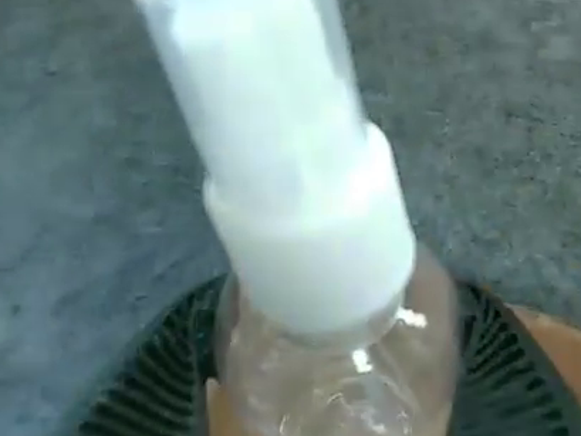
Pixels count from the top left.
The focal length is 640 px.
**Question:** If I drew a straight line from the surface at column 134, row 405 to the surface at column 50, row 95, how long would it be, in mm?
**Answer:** 220

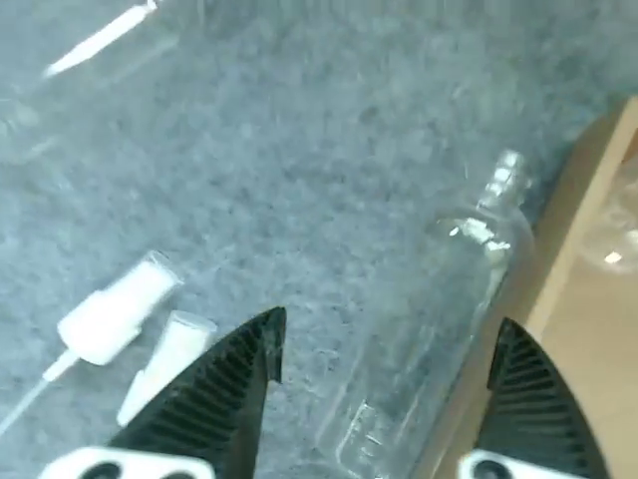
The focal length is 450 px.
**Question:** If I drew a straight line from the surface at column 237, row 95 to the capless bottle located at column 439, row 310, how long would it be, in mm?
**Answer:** 115

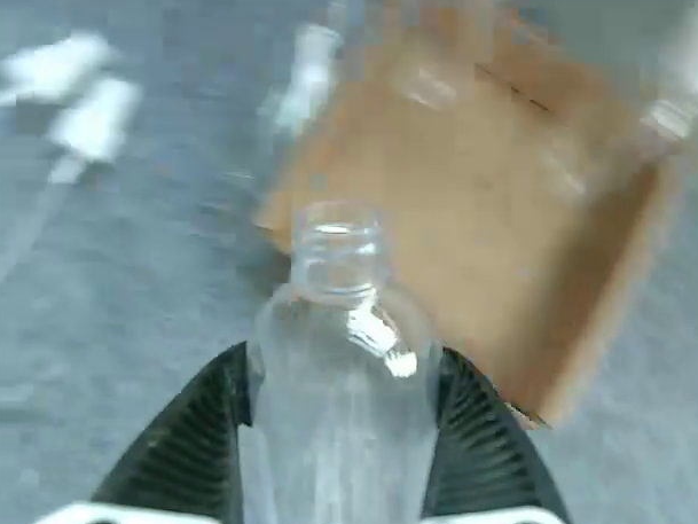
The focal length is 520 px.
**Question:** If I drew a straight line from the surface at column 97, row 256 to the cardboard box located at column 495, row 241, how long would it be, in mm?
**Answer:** 199

